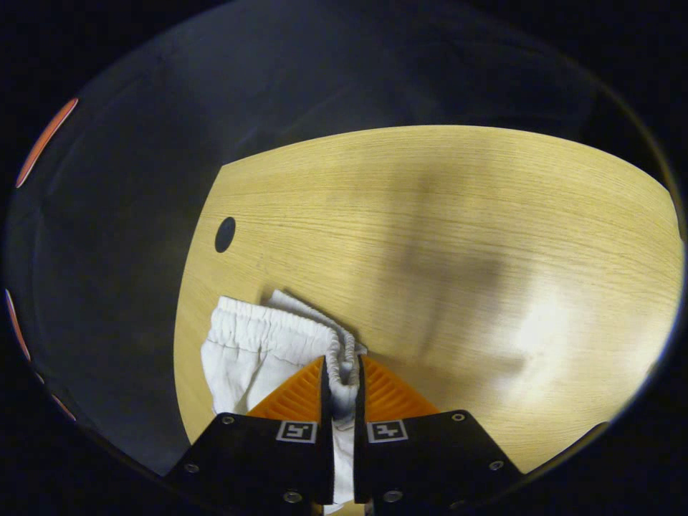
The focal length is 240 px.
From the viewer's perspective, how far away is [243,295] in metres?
0.248

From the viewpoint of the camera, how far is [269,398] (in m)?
0.086

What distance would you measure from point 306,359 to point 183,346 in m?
0.334

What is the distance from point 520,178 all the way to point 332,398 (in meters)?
0.211

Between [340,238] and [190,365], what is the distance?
37.1 centimetres

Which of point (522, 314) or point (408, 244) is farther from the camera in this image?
point (408, 244)

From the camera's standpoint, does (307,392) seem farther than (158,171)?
No

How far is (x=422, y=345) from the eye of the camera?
0.456 ft

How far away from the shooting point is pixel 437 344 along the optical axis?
0.134m

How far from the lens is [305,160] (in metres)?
0.256

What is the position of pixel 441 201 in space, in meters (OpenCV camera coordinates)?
(0.074, -0.049, 0.159)

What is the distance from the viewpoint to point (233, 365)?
170 millimetres

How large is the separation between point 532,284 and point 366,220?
14.0 cm

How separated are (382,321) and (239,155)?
45.8 centimetres

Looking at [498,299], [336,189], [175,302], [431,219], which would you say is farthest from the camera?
[175,302]

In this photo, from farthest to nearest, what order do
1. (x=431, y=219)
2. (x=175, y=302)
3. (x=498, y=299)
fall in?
(x=175, y=302)
(x=431, y=219)
(x=498, y=299)

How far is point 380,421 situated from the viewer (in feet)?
0.232

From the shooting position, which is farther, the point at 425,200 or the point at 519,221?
the point at 425,200

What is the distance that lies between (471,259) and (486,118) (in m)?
0.726

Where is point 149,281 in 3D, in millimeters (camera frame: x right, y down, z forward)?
(-353, 45, 303)

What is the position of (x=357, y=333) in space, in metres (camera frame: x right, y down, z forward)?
(0.010, 0.065, 0.166)

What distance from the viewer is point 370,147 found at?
0.684 ft

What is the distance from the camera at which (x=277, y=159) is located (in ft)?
0.955
